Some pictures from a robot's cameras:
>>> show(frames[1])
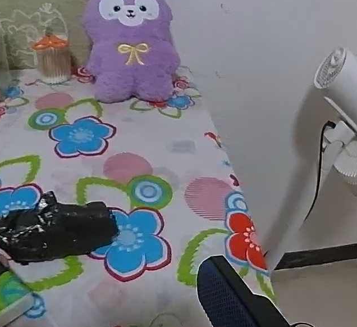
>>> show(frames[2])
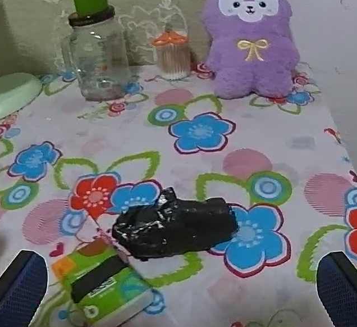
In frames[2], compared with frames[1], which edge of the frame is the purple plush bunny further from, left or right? left
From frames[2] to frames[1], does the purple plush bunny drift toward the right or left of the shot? left
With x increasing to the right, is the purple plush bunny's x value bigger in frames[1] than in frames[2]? no
